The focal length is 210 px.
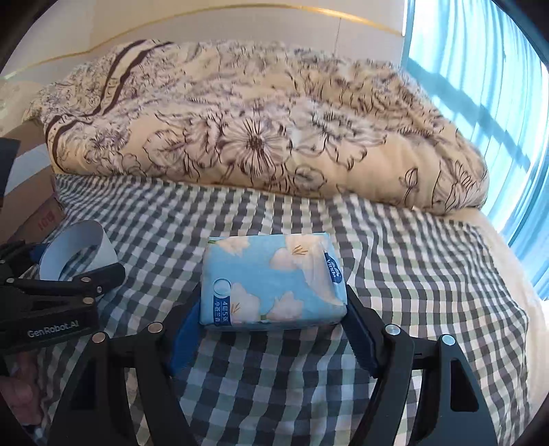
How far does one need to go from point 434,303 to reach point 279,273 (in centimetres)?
14.7

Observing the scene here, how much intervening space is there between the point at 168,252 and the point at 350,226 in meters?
0.165

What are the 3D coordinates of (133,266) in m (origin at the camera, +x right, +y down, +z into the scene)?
(-0.120, 0.030, 0.149)

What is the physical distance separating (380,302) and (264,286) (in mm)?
99

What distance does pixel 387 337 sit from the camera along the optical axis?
0.065m

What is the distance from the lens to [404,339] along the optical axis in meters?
0.062

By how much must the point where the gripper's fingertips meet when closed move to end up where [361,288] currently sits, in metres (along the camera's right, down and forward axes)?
(0.066, 0.008, 0.021)

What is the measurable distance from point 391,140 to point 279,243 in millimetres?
213

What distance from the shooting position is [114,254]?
0.138m

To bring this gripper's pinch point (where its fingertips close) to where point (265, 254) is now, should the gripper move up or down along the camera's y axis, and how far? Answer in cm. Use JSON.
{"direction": "up", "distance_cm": 2.4}

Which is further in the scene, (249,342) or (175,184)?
(175,184)

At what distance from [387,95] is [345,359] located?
372 millimetres

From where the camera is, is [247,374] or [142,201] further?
[142,201]

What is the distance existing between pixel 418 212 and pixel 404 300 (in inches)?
5.15

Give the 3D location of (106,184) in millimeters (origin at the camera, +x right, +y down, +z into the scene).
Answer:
(-253, -69, 240)

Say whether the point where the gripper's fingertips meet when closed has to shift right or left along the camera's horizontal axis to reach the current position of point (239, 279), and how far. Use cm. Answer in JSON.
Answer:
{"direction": "left", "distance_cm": 1.8}

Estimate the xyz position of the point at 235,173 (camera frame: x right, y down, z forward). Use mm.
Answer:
(-46, -67, 242)

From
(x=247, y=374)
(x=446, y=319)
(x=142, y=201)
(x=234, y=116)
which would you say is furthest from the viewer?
(x=234, y=116)

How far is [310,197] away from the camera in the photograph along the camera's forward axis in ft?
0.796

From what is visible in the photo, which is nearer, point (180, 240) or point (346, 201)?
point (180, 240)

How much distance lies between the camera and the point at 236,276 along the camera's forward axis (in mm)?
103

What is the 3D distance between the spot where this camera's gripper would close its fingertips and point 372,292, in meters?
0.079

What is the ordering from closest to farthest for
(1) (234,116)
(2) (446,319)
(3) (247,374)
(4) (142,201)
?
(3) (247,374), (2) (446,319), (4) (142,201), (1) (234,116)

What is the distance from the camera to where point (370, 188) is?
0.745 feet

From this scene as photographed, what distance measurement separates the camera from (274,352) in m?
0.112

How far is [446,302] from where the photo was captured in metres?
0.135

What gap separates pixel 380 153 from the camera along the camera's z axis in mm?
218
